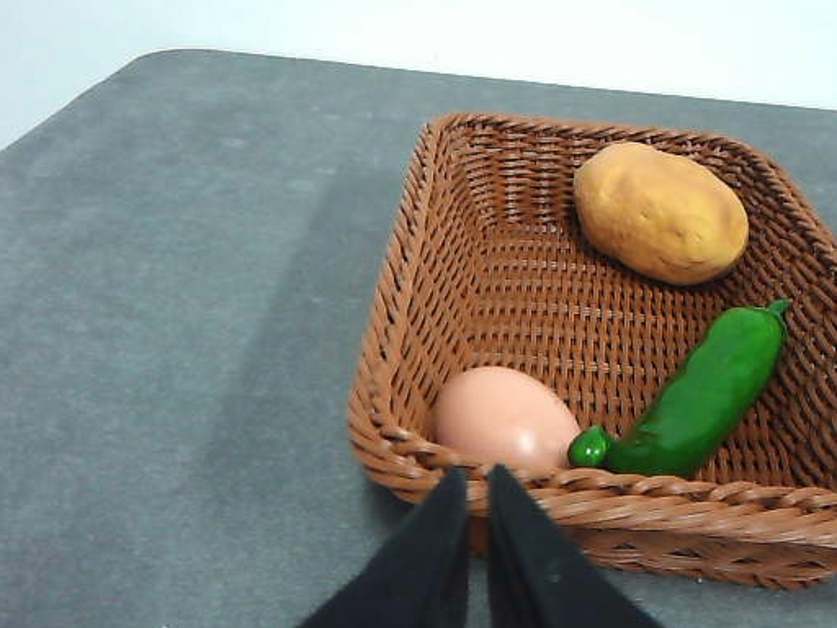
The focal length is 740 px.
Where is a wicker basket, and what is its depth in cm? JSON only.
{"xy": [434, 269], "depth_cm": 31.6}
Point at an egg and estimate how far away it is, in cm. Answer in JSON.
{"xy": [504, 419], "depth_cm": 24.2}
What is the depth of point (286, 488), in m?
0.267
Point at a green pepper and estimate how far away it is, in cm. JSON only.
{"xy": [700, 394], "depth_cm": 27.6}
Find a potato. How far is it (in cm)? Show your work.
Pixel: (661, 213)
Endpoints: (574, 174), (743, 253)
Apparent span = sqrt((743 - 574)^2 + (253 - 174)^2) = 187 px
Real span: about 9.5 cm
Depth = focal length * real span / apparent span = 740 * 9.5 / 187 = 37.6 cm
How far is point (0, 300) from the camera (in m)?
0.346
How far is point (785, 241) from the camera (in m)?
0.357
